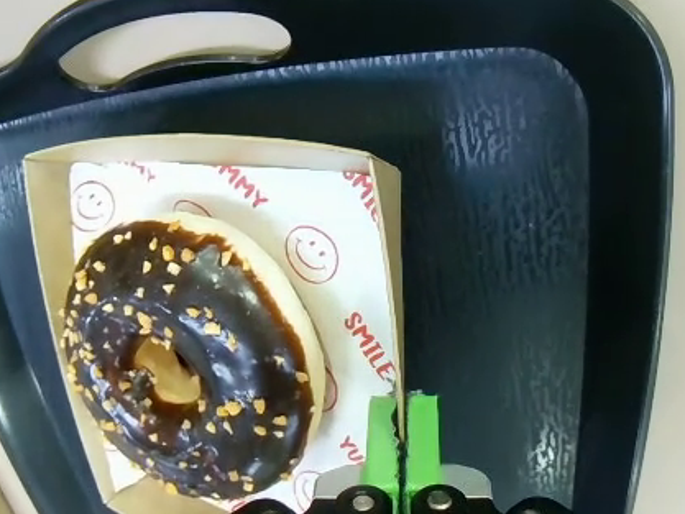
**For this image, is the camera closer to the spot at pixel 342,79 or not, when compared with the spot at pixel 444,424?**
yes

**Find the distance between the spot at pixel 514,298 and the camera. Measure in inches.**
around 7.2 inches

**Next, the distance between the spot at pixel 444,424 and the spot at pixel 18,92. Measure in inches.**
around 7.8 inches

